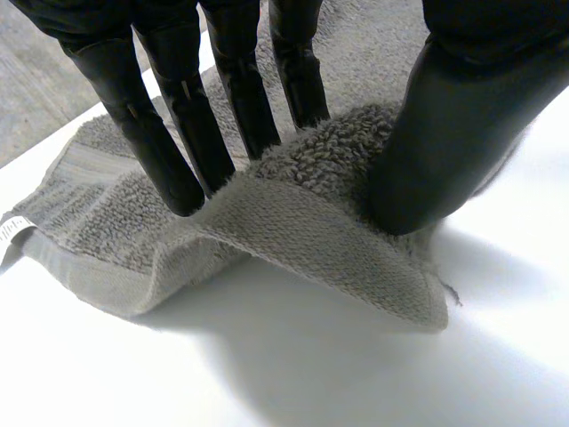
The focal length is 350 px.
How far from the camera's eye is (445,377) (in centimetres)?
14.8

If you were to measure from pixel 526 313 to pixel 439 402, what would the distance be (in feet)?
0.189

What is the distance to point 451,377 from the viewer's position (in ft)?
0.483

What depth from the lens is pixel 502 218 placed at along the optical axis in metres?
0.189

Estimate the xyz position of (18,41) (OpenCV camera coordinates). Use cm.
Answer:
(-42.7, -28.0, 55.3)

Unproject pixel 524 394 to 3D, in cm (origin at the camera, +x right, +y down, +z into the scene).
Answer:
(9.5, 7.1, 13.7)

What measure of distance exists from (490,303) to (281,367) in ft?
0.338

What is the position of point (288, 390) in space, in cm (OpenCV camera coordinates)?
(0.1, 7.9, 15.8)

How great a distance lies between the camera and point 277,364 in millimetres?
167

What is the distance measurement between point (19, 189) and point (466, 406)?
0.526 meters

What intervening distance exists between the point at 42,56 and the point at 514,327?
73.3cm

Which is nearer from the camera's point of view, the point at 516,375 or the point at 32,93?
the point at 516,375

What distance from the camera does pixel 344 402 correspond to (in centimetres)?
15.0

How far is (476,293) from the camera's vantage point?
167mm

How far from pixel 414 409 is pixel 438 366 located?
22mm

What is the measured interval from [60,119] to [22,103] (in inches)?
2.23

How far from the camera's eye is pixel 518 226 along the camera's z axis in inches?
7.23

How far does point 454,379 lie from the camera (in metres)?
0.146

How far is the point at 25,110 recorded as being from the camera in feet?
1.890

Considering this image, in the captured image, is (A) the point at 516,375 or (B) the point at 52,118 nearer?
(A) the point at 516,375
